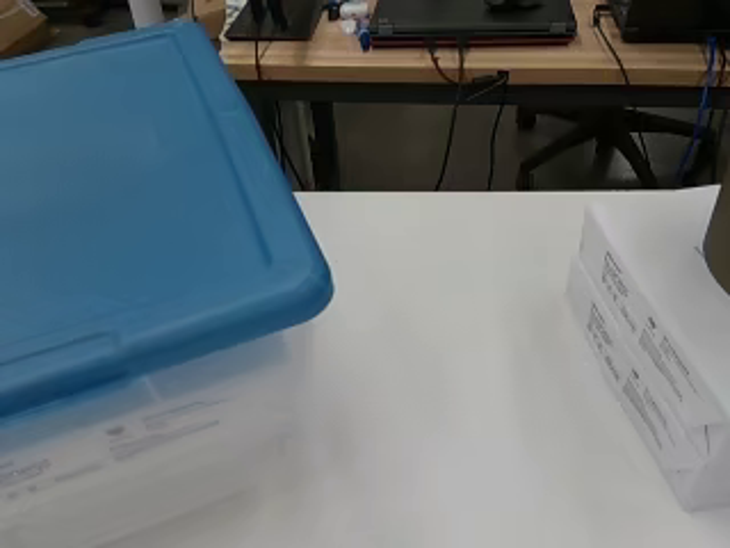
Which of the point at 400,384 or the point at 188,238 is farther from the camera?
the point at 400,384

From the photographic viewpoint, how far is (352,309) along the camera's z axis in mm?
643

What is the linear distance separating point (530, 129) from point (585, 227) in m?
2.029

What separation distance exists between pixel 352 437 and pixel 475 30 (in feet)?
2.910

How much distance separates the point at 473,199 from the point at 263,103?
66.3cm

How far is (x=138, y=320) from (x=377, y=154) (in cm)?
214.6

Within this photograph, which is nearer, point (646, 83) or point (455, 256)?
point (455, 256)

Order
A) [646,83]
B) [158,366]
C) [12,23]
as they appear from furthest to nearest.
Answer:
[12,23]
[646,83]
[158,366]

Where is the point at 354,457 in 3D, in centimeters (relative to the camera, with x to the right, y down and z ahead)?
(-1.0, 13.9, 52.2)

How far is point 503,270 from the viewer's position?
0.671 metres

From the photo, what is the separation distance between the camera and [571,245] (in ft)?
2.269

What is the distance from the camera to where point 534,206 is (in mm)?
743

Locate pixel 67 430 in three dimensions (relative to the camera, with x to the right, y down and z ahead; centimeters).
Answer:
(-15.8, 8.2, 36.8)

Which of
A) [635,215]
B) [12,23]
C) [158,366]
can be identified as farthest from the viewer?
[12,23]

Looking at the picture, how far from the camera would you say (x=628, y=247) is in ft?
1.697

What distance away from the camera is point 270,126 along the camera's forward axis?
52.87 inches

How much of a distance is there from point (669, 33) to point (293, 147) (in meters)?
0.997

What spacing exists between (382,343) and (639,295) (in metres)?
0.220

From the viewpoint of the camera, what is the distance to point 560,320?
61.7 cm

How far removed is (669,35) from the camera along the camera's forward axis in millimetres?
1164

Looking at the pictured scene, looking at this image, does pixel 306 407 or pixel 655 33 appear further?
pixel 655 33

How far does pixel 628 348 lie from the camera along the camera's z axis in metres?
0.516

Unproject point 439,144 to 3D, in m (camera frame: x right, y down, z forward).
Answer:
(0.251, -0.459, 2.459)
